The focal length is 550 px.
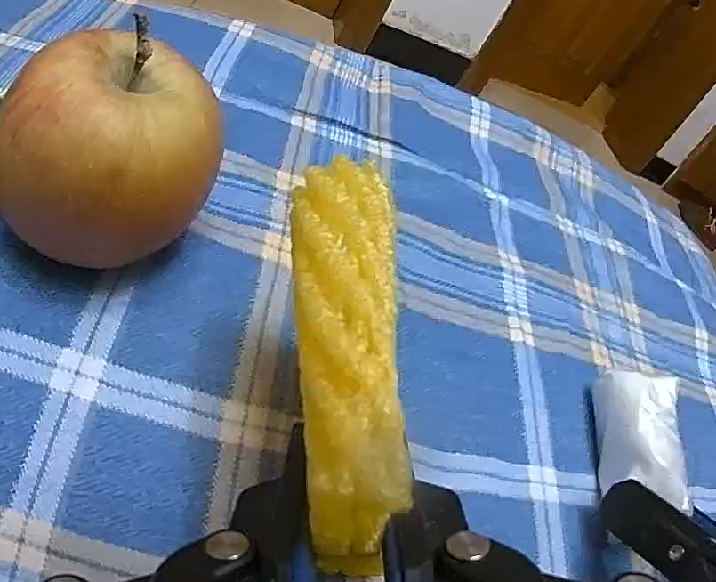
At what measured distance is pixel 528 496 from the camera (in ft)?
0.543

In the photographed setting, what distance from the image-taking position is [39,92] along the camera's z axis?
0.111m

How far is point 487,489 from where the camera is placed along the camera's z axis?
161 mm

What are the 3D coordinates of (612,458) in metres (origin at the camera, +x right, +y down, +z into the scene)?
(0.094, 0.062, 0.180)

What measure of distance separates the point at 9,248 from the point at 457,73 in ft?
6.066

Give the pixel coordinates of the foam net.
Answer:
[349,353]

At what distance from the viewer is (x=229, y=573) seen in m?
0.067

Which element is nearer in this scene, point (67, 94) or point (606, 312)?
point (67, 94)

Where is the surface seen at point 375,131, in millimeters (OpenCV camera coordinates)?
(9, -79, 264)

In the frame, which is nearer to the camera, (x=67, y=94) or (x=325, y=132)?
(x=67, y=94)

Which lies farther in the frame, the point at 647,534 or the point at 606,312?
the point at 606,312

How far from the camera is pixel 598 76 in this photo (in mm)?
2250

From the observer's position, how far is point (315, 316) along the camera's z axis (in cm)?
9.2

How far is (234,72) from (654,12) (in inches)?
99.80

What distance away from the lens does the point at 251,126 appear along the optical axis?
226 mm

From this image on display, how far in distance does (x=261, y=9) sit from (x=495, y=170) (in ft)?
5.314

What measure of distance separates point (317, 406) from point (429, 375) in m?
0.101

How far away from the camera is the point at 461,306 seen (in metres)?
0.209

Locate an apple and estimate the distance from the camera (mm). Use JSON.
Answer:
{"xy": [105, 149], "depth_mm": 117}
